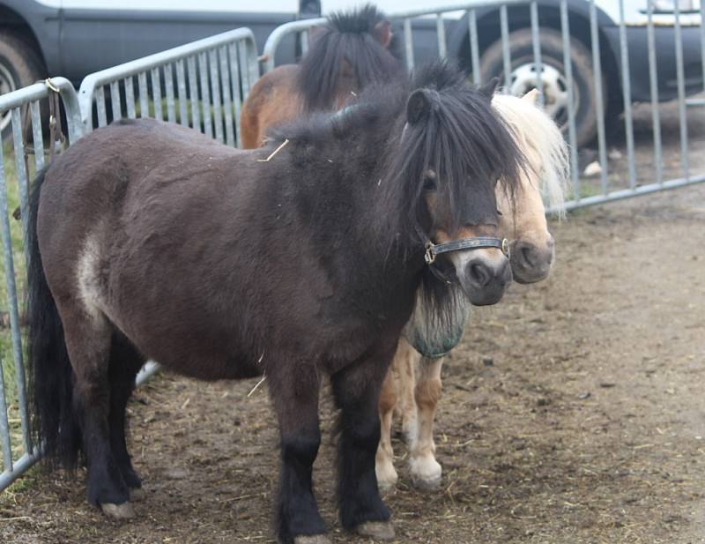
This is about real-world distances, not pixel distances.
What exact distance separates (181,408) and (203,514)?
1.26m

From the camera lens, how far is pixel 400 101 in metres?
3.54

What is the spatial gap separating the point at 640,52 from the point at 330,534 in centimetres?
650

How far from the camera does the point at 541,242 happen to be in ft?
12.1

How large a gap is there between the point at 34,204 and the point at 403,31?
16.3 ft

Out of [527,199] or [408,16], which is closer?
[527,199]

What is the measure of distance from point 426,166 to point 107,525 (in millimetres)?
2003

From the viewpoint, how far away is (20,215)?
451 centimetres

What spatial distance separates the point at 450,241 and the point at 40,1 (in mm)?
7197

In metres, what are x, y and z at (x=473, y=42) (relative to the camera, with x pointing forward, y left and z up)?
(7.96, -0.93, 1.76)

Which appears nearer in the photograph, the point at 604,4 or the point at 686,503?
the point at 686,503

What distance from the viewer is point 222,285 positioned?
3719mm

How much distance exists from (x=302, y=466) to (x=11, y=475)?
1367 mm

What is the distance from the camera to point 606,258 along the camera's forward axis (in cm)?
761

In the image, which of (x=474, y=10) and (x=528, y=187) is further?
(x=474, y=10)

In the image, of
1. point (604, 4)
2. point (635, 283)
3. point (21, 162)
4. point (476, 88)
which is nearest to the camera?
point (476, 88)

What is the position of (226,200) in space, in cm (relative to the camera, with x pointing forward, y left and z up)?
(381, 46, 26)

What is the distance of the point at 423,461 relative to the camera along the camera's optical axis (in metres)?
4.45

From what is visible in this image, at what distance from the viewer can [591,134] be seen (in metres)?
9.38

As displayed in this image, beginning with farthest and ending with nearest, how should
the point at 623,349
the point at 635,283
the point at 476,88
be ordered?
the point at 635,283
the point at 623,349
the point at 476,88

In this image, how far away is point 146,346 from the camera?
3996 millimetres

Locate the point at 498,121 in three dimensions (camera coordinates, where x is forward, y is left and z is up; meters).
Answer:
(3.35, -0.47, 0.49)

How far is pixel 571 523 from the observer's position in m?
3.99
